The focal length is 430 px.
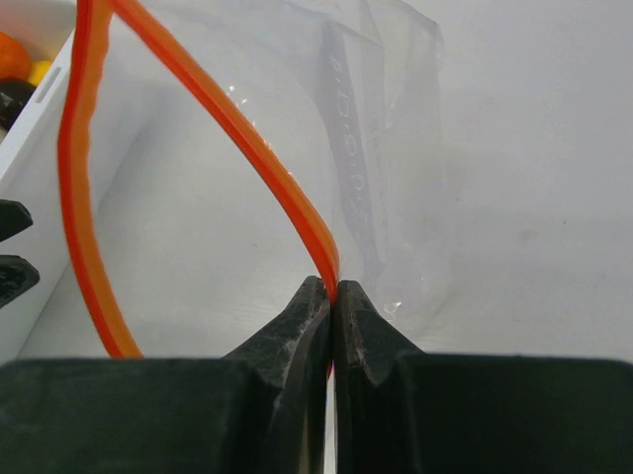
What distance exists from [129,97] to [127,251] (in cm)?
17.7

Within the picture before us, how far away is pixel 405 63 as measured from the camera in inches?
18.78

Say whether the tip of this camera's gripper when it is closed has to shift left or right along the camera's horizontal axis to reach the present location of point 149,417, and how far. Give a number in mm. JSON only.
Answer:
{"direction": "left", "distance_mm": 18}

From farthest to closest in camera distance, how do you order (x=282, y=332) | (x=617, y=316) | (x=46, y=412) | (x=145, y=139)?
(x=145, y=139) → (x=617, y=316) → (x=282, y=332) → (x=46, y=412)

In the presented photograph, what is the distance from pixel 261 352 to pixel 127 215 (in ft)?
1.517

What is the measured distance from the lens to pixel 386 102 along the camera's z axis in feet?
1.525

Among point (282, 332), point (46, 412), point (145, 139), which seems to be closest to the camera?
point (46, 412)

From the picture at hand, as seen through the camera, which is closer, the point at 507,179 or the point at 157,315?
the point at 507,179

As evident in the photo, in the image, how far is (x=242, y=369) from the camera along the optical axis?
0.137 feet

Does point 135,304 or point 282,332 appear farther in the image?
point 135,304

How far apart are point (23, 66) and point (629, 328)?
2.280 feet

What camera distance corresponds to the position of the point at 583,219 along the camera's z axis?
0.386 m

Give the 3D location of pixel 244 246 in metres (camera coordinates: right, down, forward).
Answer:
(-0.075, 0.010, 0.454)

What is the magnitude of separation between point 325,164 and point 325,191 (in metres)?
0.032

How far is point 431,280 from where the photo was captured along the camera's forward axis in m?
0.399

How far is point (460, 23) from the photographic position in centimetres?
49.0

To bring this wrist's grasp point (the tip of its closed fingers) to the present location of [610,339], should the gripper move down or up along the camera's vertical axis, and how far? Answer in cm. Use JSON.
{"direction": "down", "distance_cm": 7.0}

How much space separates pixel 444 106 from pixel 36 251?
1.465 ft

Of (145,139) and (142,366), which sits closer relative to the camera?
(142,366)

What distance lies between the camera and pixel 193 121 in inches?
20.61

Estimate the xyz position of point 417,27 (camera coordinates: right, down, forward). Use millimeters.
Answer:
(119, -247, 491)

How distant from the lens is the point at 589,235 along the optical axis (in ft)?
1.246

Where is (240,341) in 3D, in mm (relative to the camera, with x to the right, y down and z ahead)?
(-73, 102, 421)

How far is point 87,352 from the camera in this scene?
17.78 inches

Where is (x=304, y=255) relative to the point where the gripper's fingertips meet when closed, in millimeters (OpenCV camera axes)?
(-18, 1, 287)

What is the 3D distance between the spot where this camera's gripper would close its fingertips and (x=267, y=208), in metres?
0.323

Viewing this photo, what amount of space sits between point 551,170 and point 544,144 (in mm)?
30
